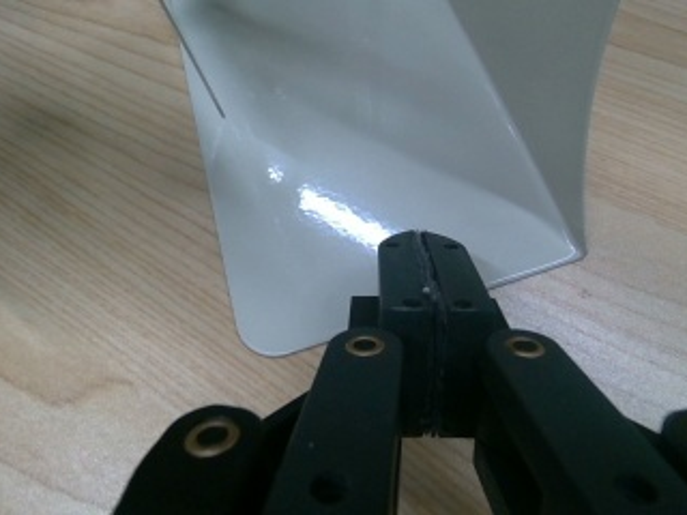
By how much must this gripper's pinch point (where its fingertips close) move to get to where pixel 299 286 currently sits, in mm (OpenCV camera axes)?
(-28, 0, 2)

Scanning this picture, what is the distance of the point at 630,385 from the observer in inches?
3.88

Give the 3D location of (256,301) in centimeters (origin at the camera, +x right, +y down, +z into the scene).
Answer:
(-2.1, 1.1, 11.7)

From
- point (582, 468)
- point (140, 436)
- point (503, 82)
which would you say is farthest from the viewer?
point (503, 82)

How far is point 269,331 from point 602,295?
0.263 feet

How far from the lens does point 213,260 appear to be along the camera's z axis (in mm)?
123

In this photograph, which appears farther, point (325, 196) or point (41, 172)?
point (41, 172)

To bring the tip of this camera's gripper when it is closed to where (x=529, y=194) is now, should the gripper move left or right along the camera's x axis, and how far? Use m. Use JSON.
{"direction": "right", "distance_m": 0.031}

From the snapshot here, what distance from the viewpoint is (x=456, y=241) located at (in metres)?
0.096

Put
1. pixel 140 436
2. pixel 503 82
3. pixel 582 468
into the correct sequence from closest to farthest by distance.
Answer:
pixel 582 468
pixel 140 436
pixel 503 82

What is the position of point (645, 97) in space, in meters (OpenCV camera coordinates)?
(0.087, -0.046, 0.127)

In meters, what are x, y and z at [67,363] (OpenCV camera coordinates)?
(-0.066, 0.026, 0.117)

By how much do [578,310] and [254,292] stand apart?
0.078 metres

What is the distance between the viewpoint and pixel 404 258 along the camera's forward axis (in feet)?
0.302

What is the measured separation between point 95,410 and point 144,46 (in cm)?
11.4

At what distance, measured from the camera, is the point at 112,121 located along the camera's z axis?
0.476 ft

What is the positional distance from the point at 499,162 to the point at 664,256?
0.047 metres

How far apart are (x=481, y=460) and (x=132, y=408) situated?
3.15 inches

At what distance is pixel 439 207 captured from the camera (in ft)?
0.350

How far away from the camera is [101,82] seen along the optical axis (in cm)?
15.2

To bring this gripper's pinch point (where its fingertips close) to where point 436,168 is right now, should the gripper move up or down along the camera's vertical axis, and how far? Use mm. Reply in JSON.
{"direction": "up", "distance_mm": 28}

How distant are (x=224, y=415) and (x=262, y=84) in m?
0.110

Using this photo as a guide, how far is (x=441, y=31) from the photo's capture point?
0.137m

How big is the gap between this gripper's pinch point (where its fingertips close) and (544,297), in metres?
0.031

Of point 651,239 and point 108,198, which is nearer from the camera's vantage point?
point 651,239

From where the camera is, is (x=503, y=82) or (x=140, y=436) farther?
(x=503, y=82)

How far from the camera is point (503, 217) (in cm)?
11.6
